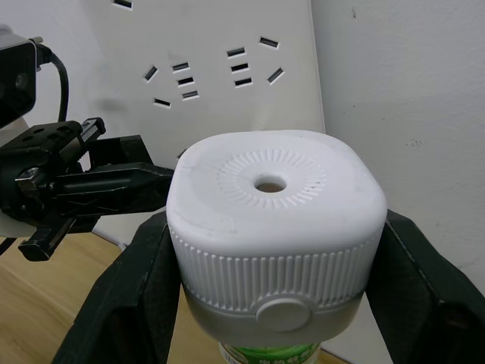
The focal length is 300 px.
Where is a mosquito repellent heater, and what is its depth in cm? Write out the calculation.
Location: (272, 220)
Edges: (173, 246), (377, 246)
Size in pixels = 377 - 173 = 204 px
True size: about 4.9 cm
Depth = focal length * true size / size in pixels = 300 * 4.9 / 204 = 7.2 cm
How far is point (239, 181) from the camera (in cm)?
8.2
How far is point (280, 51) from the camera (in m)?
0.118
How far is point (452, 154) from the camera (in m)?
0.153
